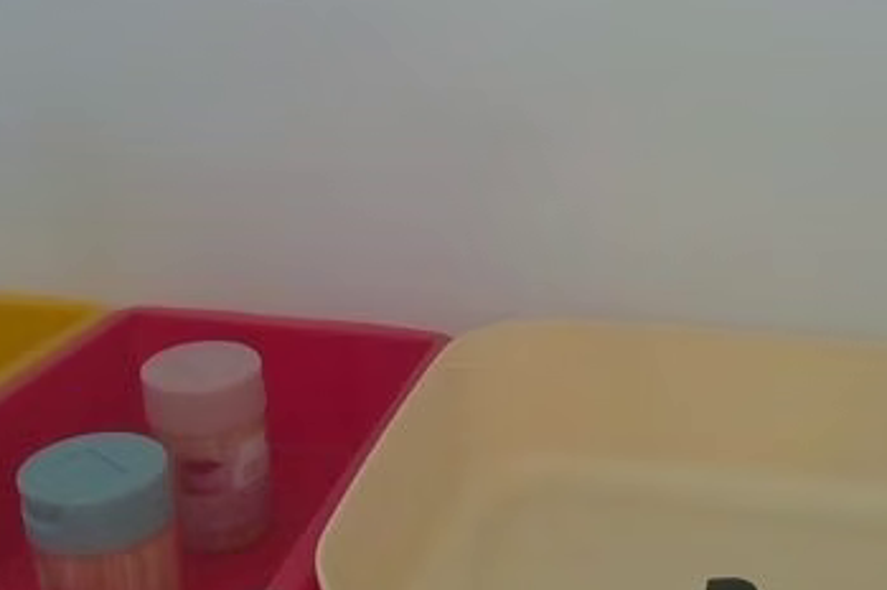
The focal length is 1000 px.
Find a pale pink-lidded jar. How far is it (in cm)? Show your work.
Location: (202, 390)
Edges: (197, 345), (224, 549)
Size in pixels = √((224 - 197)² + (549 - 345)²) = 206 px
Actual size ≈ 8.1 cm
Distance = focal length × actual size / size in pixels = 1000 × 8.1 / 206 = 39.3 cm
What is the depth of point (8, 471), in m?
0.393
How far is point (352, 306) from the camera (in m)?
0.514
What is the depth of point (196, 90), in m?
0.491
